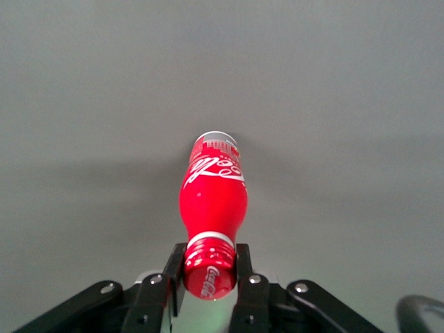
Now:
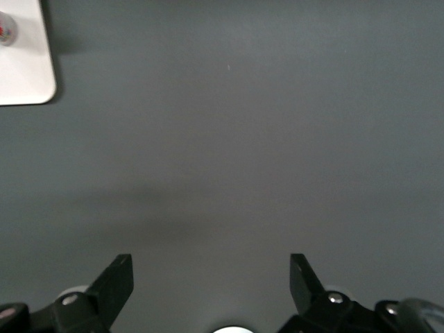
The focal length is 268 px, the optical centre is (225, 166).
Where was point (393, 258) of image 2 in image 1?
out of view
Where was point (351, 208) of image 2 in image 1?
out of view
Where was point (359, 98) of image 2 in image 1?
out of view
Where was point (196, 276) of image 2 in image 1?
hidden
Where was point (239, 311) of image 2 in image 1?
hidden
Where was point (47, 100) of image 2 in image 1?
out of view
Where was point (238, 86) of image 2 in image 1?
out of view
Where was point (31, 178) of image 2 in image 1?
out of view
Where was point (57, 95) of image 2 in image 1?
out of view
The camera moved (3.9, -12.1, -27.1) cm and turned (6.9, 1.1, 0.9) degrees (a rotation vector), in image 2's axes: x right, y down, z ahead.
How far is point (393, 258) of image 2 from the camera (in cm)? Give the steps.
Same point in image 1: out of view, so can't triangulate
Estimated depth ≈ 60.9 cm
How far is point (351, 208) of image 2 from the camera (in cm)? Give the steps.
Same point in image 1: out of view, so can't triangulate
Estimated depth ≈ 57.1 cm
